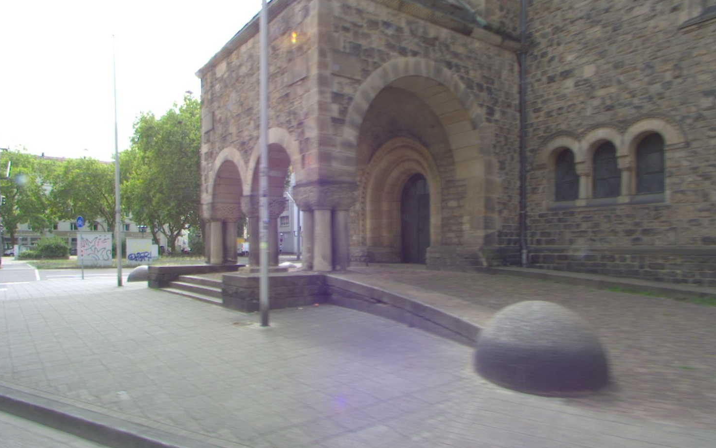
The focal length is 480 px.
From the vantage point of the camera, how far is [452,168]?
14.3 metres

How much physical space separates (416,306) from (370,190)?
1016 centimetres

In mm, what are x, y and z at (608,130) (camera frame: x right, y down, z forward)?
(6215, -2213, 12710)

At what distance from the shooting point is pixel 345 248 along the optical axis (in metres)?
10.5

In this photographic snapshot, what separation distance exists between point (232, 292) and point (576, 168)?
983 cm

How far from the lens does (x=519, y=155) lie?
14359 millimetres

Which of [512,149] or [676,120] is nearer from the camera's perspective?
[676,120]

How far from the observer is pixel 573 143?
13.4 metres

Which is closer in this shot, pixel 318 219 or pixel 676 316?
pixel 676 316

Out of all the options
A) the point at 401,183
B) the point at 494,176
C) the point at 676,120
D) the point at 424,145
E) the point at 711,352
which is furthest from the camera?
the point at 401,183

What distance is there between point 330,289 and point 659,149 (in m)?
8.58

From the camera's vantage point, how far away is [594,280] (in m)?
10.8

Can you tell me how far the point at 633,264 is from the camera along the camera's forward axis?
11995mm

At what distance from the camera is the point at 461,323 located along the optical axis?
20.8 ft

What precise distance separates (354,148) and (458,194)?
468cm

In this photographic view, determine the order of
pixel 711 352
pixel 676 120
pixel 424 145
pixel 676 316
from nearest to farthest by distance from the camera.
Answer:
pixel 711 352 → pixel 676 316 → pixel 676 120 → pixel 424 145

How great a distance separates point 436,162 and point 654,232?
19.0 feet

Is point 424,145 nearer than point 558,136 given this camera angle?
No

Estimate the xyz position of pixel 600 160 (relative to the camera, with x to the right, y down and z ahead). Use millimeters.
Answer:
(6286, -1563, 13206)

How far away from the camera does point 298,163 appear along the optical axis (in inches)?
423

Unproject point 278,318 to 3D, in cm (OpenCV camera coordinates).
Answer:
(-142, 160, 834)

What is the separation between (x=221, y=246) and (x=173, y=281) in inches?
77.1

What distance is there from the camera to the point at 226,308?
9547mm
